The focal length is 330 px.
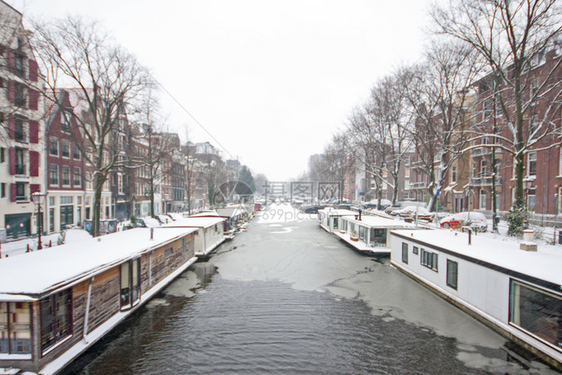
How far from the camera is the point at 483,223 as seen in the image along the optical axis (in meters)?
25.6

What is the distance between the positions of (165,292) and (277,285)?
18.2 ft

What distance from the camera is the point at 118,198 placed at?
43.8 meters

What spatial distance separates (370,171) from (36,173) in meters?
36.4

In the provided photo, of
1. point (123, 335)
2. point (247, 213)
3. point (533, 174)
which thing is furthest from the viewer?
point (247, 213)

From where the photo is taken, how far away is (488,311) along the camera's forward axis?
11193 mm

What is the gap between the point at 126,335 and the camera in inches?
430

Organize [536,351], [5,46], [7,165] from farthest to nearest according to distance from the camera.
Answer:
[7,165], [5,46], [536,351]

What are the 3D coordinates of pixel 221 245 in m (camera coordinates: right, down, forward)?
(-5.40, 5.28, 29.79)

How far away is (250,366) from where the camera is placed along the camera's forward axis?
355 inches

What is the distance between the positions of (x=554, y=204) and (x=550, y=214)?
3.24 ft

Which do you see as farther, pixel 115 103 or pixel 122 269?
pixel 115 103

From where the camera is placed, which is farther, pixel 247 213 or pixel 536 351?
pixel 247 213

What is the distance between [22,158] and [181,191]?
40.2 m

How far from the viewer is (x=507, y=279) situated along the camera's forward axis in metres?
10.1

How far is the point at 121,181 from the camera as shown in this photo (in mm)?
44727

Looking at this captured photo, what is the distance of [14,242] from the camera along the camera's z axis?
80.7 feet

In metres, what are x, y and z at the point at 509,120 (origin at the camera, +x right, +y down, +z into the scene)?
(13.94, -4.04, 20.67)

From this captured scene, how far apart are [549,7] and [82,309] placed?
24.1 metres

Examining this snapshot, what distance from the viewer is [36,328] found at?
277 inches

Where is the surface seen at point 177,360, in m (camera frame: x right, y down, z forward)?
(-3.02, 5.03, 9.37)

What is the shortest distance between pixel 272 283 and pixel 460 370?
33.2 ft
